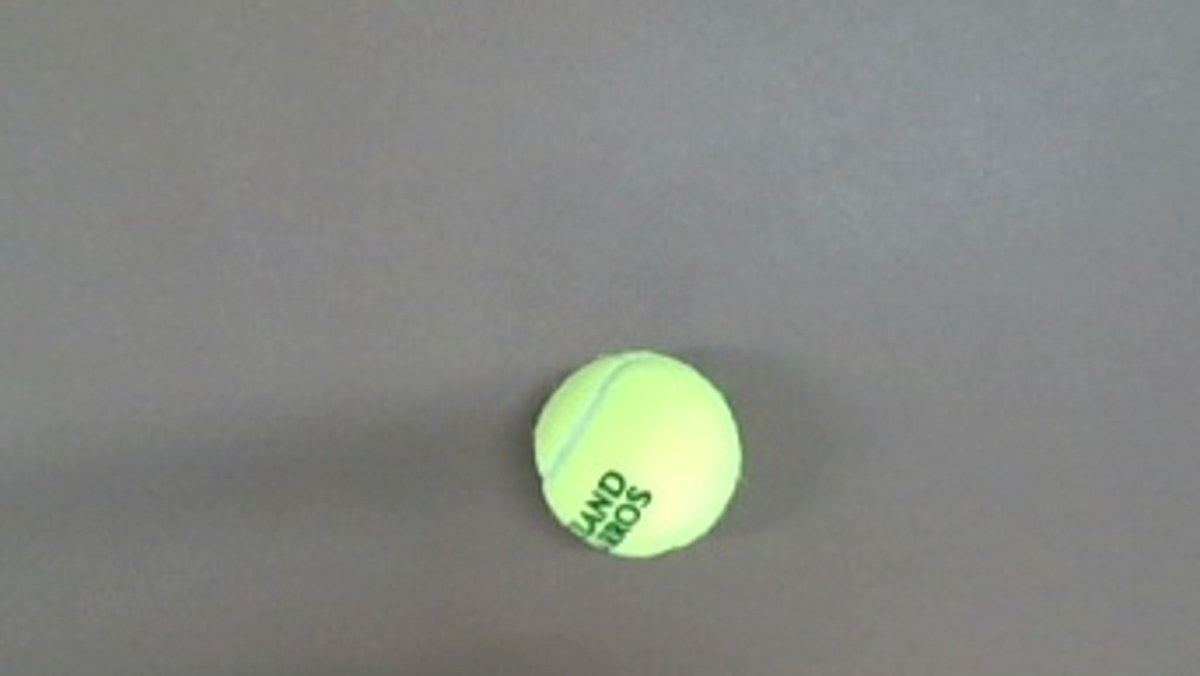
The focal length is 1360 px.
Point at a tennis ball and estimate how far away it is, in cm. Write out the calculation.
Position in the image: (634, 436)
Edges: (638, 352), (638, 555)
Apparent size = 555 - 352 = 203 px
True size ~ 6.6 cm
Distance from the camera = focal length * true size / apparent size = 1360 * 6.6 / 203 = 44.2 cm
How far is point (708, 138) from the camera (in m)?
0.461
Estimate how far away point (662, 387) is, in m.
0.438
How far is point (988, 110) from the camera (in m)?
0.459
